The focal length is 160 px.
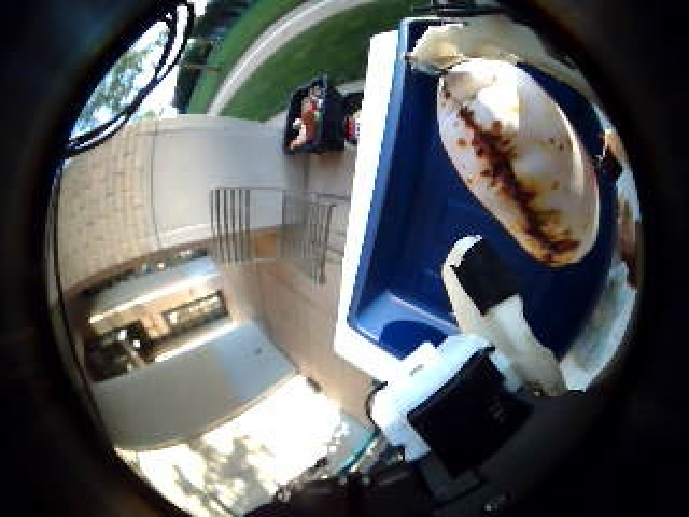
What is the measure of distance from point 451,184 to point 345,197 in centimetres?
108.0

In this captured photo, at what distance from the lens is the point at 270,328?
9.636ft

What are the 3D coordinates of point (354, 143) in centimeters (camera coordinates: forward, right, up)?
(81.0, 5.9, 63.2)

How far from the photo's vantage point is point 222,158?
0.790 metres

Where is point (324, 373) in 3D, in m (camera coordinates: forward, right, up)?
(2.095, -0.294, -1.775)

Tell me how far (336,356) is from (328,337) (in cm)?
28.5

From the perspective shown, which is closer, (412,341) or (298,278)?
(412,341)

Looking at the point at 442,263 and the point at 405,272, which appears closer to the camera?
the point at 442,263

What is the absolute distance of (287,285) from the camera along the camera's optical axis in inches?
79.37

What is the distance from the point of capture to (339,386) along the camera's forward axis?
196.0 cm

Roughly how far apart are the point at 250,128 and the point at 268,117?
1221 millimetres

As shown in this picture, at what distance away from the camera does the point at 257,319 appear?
3347mm

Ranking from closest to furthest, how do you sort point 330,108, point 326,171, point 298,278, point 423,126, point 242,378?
point 423,126, point 330,108, point 326,171, point 298,278, point 242,378

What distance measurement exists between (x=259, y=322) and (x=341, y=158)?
12.022 ft

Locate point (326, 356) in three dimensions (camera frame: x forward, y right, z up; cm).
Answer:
(190.9, -22.8, -132.2)

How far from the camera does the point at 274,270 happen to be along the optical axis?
214.3 centimetres

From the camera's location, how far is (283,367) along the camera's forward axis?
8.982ft

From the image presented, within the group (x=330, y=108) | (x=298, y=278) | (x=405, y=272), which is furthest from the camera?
(x=298, y=278)

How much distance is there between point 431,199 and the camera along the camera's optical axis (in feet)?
0.596

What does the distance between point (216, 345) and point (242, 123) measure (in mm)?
4439

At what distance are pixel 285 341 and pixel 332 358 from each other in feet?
4.058

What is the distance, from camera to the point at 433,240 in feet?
0.632

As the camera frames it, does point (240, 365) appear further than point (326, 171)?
Yes
